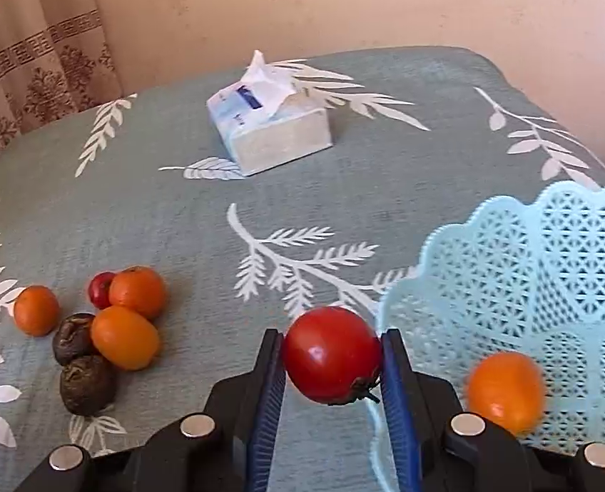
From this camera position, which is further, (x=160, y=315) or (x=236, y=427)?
(x=160, y=315)

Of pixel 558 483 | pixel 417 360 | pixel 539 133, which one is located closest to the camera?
pixel 558 483

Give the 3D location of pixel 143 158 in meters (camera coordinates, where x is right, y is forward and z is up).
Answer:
(-0.180, 0.467, 0.097)

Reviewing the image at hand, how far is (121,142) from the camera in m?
0.509

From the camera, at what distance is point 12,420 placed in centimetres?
23.0

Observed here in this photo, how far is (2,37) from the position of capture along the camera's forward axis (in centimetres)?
64.8

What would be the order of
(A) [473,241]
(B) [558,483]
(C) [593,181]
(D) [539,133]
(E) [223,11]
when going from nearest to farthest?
(B) [558,483] → (A) [473,241] → (C) [593,181] → (D) [539,133] → (E) [223,11]

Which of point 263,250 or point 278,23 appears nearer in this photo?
point 263,250

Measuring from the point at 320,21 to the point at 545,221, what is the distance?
1.019 metres

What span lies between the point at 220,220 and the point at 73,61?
97.3cm

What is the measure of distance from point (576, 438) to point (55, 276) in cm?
38.9

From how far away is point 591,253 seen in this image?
8.14 inches

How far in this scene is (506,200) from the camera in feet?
0.702

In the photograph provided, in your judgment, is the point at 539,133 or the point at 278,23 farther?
the point at 278,23

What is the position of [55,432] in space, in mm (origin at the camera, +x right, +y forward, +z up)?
(-153, 222, -114)

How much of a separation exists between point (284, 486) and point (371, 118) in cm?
36.0

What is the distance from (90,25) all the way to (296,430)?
3.852ft

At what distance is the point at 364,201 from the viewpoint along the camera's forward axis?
33.4cm

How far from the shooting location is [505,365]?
0.562ft

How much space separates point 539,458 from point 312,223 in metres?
0.269

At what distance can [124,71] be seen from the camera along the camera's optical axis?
43.96 inches

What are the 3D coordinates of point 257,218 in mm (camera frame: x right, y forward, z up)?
(-35, 342, 21)

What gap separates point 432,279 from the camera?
20.7 centimetres
